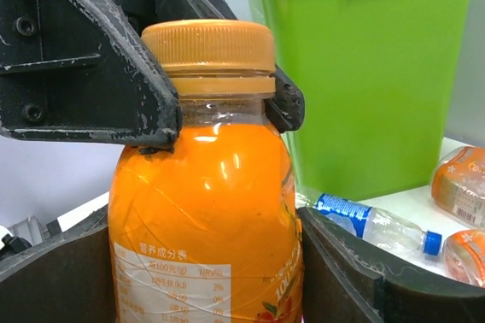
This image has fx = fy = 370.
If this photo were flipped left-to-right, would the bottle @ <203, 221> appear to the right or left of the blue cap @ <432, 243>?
Right.
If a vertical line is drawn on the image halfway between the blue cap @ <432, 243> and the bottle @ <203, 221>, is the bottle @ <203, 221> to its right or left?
Left.
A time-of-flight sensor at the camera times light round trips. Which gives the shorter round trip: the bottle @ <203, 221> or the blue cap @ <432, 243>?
The bottle.
